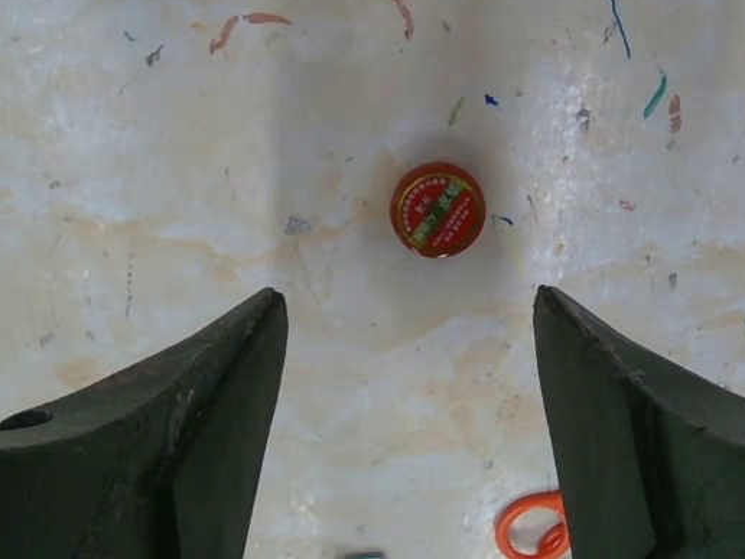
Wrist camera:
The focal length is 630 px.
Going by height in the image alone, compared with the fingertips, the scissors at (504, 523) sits lower.
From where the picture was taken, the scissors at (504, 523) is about 21 centimeters away.
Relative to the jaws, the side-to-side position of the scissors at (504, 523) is 3 centimeters to the right.
